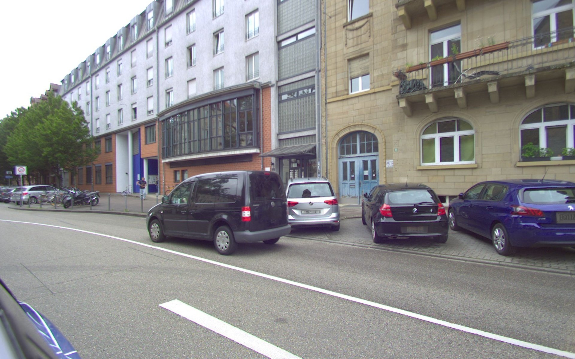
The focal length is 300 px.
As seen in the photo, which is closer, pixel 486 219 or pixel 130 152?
pixel 486 219

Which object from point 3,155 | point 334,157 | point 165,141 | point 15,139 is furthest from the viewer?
point 3,155

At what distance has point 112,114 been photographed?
3544 cm

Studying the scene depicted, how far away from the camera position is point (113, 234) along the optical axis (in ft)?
31.4

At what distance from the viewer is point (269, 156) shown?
54.9ft

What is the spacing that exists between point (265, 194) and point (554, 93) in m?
10.5

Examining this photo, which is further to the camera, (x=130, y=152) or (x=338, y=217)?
(x=130, y=152)

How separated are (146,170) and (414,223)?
96.1 ft

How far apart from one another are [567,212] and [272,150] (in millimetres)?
14608

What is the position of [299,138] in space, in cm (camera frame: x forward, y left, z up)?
(1769, -94, 227)

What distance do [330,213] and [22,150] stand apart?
42289 millimetres

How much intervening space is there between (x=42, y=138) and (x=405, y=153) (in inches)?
1392

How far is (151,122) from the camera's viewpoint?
94.4 ft

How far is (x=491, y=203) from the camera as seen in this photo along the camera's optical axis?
6494 mm

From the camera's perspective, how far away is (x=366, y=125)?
47.6 ft

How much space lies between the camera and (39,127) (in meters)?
36.5

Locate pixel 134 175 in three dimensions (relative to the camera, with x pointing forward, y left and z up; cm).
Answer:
(3321, 1650, 35)

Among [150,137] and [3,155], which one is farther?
[3,155]

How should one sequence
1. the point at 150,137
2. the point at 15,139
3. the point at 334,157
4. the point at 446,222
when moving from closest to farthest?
the point at 446,222 → the point at 334,157 → the point at 150,137 → the point at 15,139

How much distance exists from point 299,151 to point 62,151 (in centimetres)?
2863

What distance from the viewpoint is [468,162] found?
11.6 metres

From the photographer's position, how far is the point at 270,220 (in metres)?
5.93

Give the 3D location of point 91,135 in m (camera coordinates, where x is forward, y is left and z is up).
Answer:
(39.79, 25.53, 5.63)
